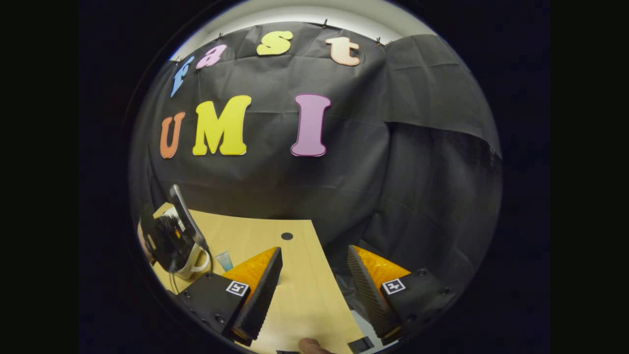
more distant of point (286, 290) / point (338, 262): point (338, 262)
est. distance point (361, 90) to point (267, 92): 482 mm
point (361, 90) observed depth: 666 mm
straight-line distance point (338, 262) to point (239, 134): 1152 mm
camera range to point (264, 73): 543 mm
depth to point (248, 178): 709 mm
d(point (264, 73), point (248, 178)): 592 mm
point (239, 134) depth from viewpoint: 632 mm
